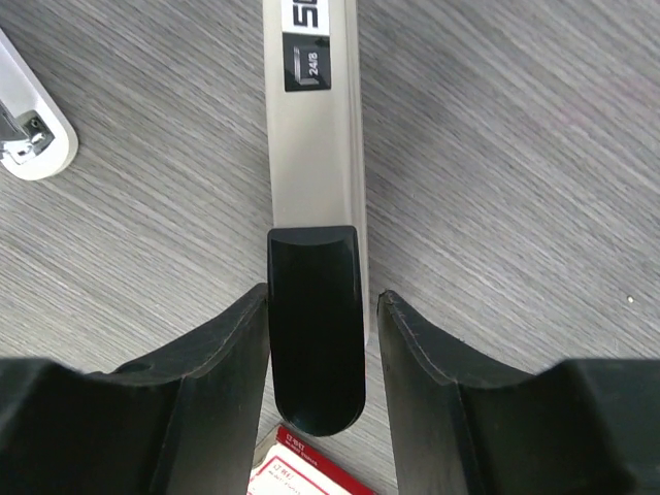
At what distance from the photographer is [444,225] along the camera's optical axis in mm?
161

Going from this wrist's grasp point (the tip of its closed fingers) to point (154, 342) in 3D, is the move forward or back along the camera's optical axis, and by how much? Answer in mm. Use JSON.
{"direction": "forward", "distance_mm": 32}

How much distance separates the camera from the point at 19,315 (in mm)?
180

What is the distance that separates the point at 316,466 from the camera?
18.5cm

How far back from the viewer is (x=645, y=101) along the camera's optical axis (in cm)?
14.6

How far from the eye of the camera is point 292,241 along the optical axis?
0.376ft

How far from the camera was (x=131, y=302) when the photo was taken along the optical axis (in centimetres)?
17.6

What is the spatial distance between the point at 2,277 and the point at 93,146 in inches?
2.95

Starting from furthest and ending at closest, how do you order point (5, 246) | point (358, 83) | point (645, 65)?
1. point (5, 246)
2. point (645, 65)
3. point (358, 83)

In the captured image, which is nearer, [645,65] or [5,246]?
[645,65]

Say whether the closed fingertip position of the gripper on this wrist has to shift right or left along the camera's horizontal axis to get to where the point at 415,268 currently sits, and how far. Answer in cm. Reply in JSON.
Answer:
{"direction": "right", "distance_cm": 3.7}

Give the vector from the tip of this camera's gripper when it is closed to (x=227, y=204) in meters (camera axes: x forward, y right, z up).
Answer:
(0.013, -0.039, 0.035)

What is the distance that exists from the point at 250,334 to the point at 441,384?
5.8cm

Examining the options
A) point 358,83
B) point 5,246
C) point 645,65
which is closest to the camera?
point 358,83

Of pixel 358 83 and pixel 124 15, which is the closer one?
pixel 358 83

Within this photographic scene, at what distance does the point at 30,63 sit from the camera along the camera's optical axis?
151mm

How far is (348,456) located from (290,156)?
0.495 feet

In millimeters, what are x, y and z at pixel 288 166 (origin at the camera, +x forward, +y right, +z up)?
(114, -12, 23)

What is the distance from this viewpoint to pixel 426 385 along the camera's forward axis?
2.94 inches

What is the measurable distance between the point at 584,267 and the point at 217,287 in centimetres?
15.3

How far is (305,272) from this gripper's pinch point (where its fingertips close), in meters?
0.04

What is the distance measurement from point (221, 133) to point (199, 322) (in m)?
0.08

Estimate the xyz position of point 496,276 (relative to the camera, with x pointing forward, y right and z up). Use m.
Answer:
(0.166, 0.068, -0.012)

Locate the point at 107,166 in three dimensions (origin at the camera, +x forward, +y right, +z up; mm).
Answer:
(161, -90, 32)

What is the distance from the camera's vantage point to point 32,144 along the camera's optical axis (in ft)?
0.49

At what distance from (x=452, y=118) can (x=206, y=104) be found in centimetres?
9.3

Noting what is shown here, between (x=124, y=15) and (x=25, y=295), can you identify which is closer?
(x=124, y=15)
